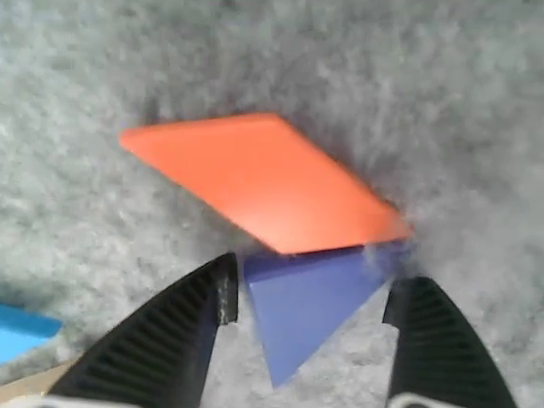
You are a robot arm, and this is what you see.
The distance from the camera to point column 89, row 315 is 5 in.
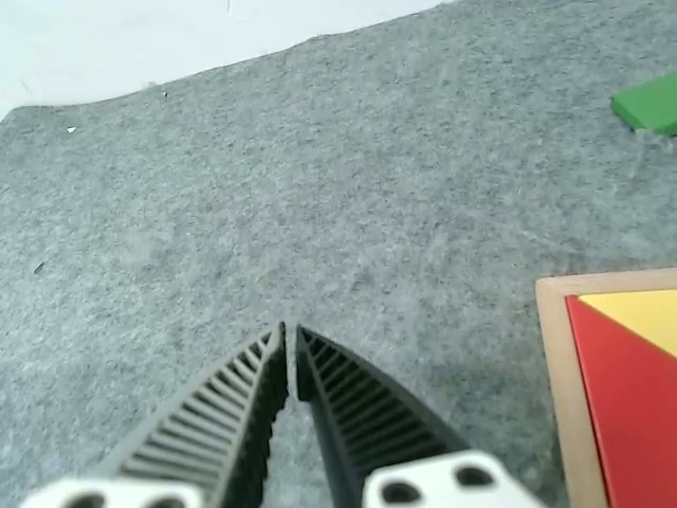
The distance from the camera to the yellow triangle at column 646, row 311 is 7 in.
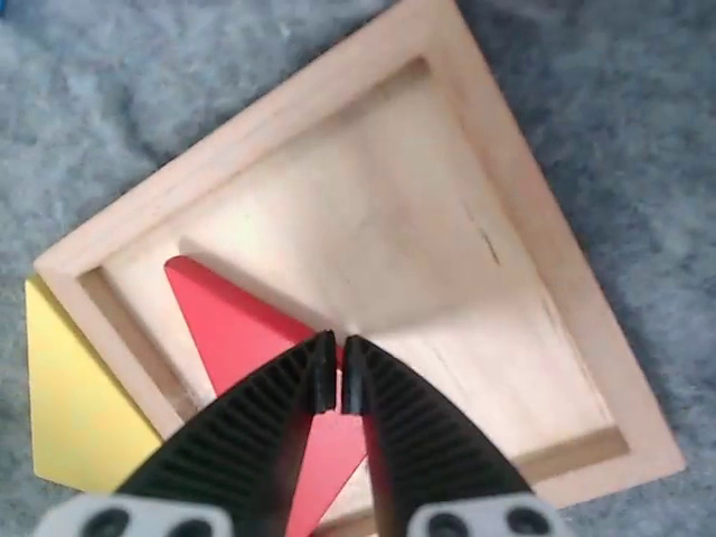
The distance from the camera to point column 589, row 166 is 4 in.
